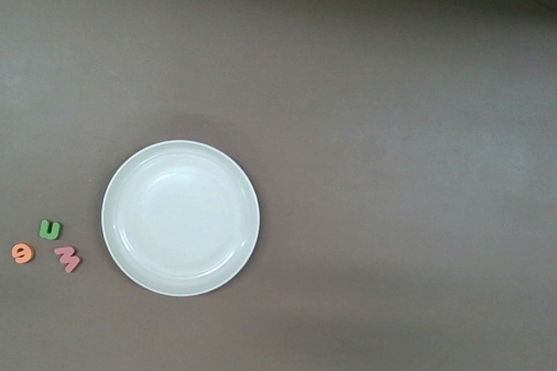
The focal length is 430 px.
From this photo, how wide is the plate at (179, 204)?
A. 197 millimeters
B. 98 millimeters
A.
